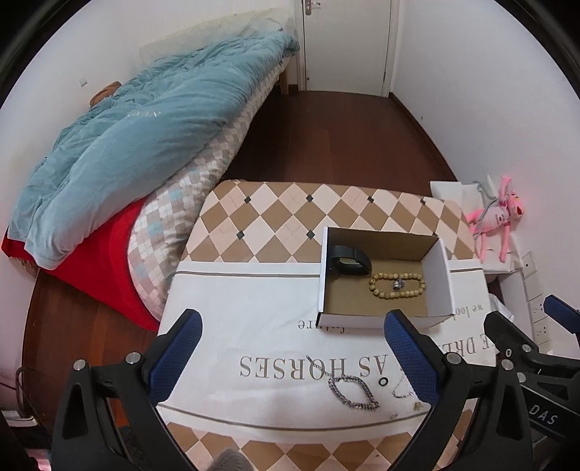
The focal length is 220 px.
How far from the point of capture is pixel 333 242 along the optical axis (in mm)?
311

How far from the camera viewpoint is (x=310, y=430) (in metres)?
0.21

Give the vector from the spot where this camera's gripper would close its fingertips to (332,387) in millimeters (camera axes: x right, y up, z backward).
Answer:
(54, -150, -114)

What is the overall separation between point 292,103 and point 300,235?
1.78 metres

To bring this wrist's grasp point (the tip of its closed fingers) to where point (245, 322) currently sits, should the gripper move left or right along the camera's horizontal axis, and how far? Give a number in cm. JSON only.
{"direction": "left", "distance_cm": 6.5}

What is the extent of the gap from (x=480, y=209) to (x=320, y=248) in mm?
794

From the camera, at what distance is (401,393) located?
228 mm

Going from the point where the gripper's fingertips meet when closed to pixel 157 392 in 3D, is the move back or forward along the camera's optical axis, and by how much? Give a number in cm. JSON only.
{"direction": "back", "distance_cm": 7.4}

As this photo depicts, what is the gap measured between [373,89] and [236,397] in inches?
98.79

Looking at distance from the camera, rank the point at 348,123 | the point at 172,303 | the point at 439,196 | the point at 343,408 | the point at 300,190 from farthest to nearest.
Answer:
the point at 348,123, the point at 439,196, the point at 300,190, the point at 172,303, the point at 343,408

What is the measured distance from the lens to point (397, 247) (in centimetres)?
31.0

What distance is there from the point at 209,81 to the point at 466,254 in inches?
30.49

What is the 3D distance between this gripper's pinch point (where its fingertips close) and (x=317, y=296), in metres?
0.19

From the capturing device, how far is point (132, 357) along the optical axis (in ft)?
0.20

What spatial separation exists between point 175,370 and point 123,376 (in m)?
0.03

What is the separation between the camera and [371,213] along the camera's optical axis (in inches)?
15.46

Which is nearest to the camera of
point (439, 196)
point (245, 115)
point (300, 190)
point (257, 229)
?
point (257, 229)

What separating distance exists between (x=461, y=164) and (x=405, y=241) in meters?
1.08

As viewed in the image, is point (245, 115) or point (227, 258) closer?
point (227, 258)

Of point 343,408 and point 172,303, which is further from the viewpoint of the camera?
point 172,303

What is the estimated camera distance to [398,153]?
47.92 inches

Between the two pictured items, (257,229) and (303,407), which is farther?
(257,229)

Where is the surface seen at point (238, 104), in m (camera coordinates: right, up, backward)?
(-0.157, 0.424, -0.554)

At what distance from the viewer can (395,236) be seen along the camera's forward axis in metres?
0.29

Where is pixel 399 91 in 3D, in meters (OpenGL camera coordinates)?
(1.023, 1.452, -1.536)

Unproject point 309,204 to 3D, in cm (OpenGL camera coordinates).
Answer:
(3.5, 7.7, -40.9)

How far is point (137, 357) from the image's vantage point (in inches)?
2.44
